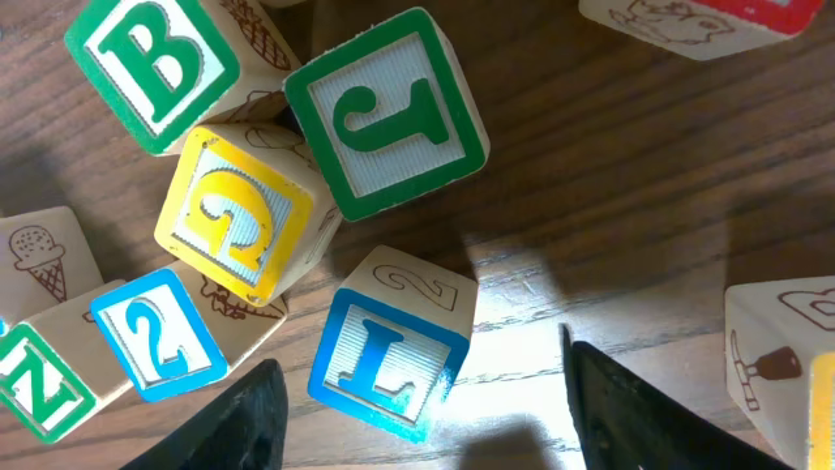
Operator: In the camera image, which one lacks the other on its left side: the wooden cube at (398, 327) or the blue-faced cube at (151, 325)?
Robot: the blue-faced cube
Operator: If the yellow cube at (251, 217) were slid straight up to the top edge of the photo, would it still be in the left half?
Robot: yes
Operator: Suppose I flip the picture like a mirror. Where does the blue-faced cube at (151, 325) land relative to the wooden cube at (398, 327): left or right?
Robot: right
